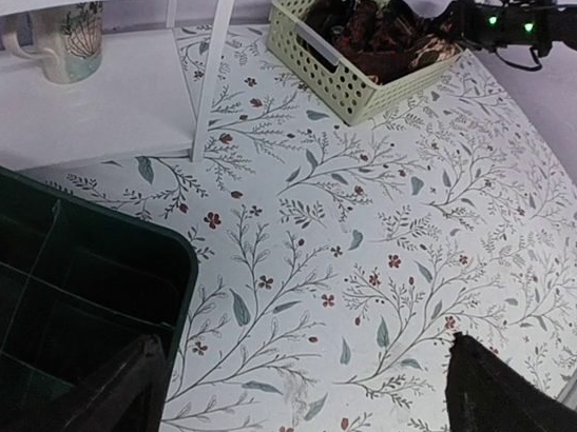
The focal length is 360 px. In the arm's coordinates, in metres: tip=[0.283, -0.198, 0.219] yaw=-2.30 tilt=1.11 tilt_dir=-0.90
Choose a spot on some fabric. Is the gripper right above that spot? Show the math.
Fabric: pixel (368, 240)
Where the gripper would land: (222, 386)
Error right in the picture: about 0.143 m
Error up in the picture: about 0.158 m
Picture right, in the arm's axes = (cos(yaw), sin(yaw)) = (cos(-2.30), sin(-2.30)) = (-0.666, -0.746)
Picture up, in the arm's axes = (-sin(yaw), cos(yaw)) = (0.746, -0.666)
Move = error right * picture right + error up * picture up = 0.143 * (-0.666, -0.746) + 0.158 * (0.746, -0.666) = (0.023, -0.212) m
New position = tip + move = (0.283, -0.198) + (0.023, -0.212) = (0.306, -0.410) m
Distance to move = sqrt(0.023^2 + (-0.212)^2) = 0.213 m
Lined up (within 0.02 m)? 0.213 >= 0.02, so no
